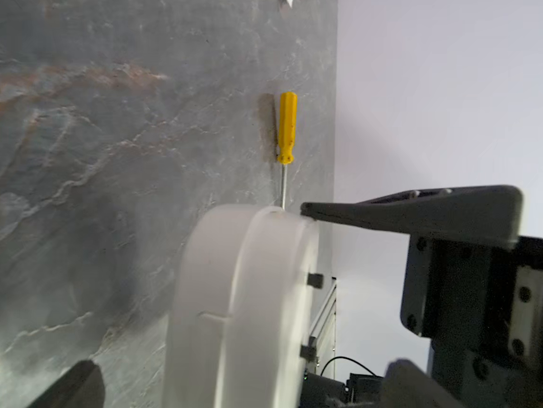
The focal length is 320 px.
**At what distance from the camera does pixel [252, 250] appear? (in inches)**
About 3.6 inches.

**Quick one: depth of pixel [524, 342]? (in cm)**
Approximately 12.2 centimeters.

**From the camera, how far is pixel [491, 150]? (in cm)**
The camera is 59.1 centimeters from pixel [491, 150].

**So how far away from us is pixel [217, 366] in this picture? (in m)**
Around 0.084 meters.

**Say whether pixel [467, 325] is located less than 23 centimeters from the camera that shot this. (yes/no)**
yes

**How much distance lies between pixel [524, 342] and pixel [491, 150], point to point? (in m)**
My estimate is 0.565 meters.

